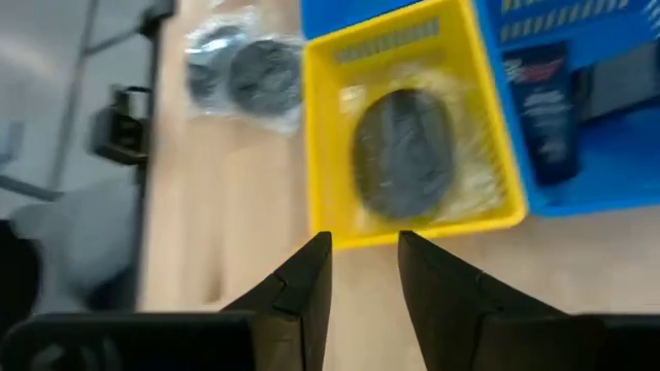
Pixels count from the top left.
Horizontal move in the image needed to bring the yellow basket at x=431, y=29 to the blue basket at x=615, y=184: right.
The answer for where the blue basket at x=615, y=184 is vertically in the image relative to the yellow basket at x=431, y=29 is down.
